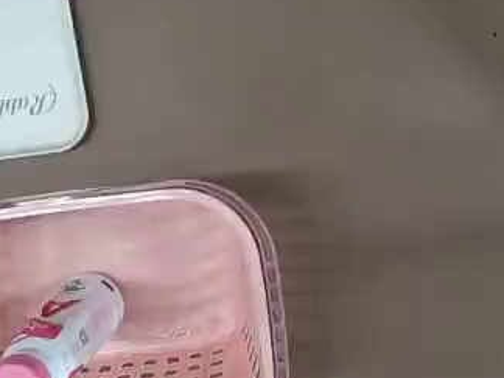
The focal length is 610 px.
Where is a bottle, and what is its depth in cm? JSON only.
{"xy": [50, 343], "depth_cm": 42.6}
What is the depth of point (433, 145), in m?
0.568
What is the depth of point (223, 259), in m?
0.582
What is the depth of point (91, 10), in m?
0.534
